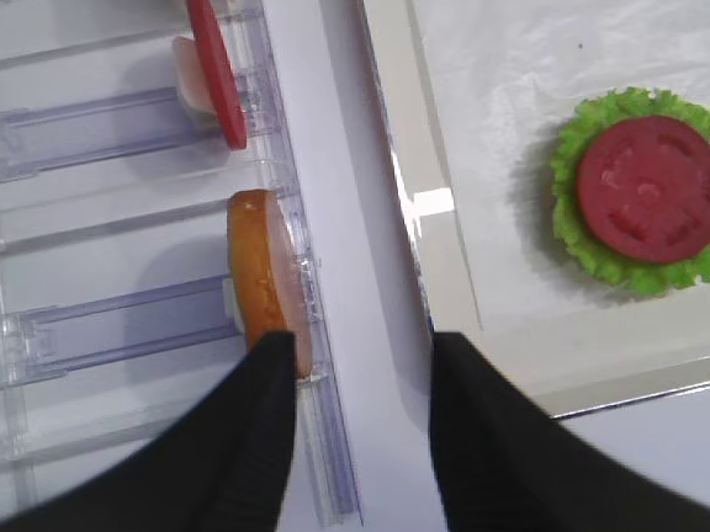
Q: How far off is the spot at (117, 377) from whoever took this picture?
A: Its depth is about 343 mm.
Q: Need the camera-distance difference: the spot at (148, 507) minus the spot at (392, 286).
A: Close to -286 mm.
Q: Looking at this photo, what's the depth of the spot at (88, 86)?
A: 353 mm, roughly.
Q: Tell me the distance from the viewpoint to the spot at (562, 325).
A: I'd say 346 mm.
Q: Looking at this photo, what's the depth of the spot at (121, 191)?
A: 350 mm, roughly.
